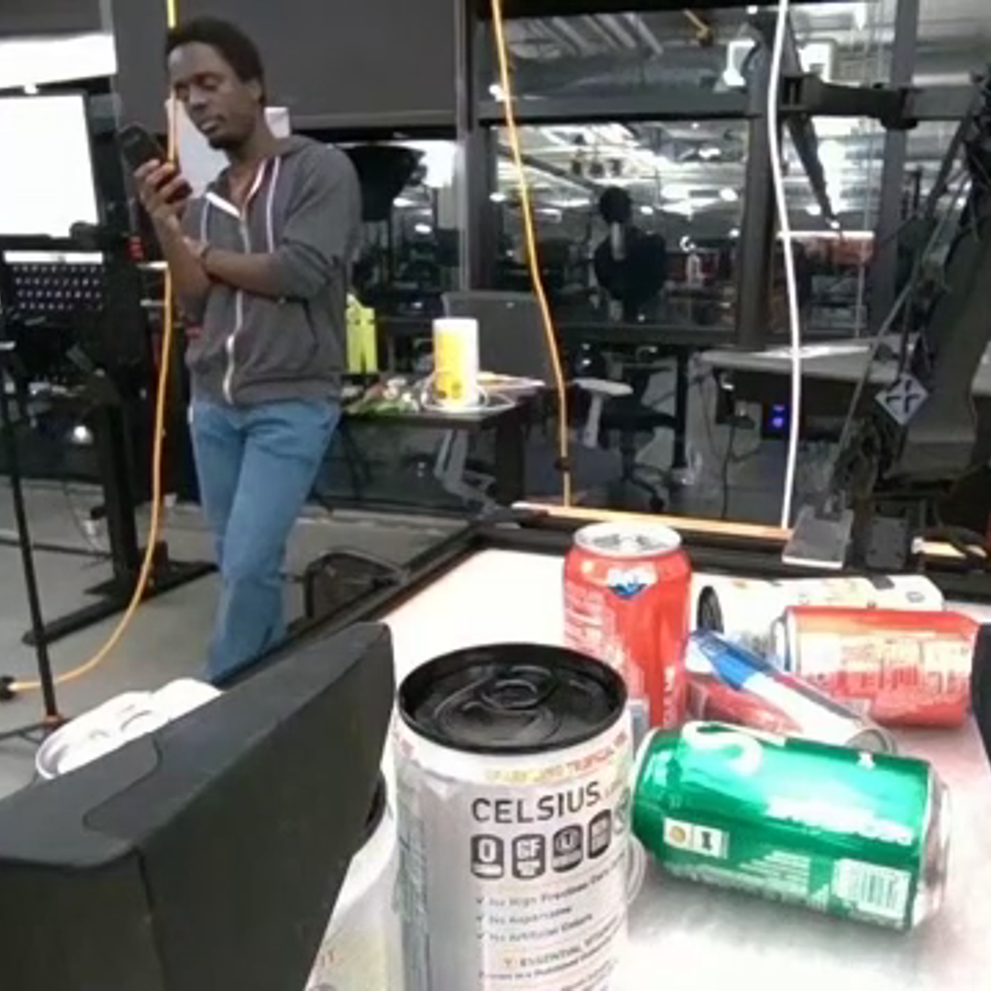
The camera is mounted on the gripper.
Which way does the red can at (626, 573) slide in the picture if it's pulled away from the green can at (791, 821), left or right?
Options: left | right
left
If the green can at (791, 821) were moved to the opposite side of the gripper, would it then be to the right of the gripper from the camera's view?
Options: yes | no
no
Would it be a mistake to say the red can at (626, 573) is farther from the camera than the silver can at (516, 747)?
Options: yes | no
no
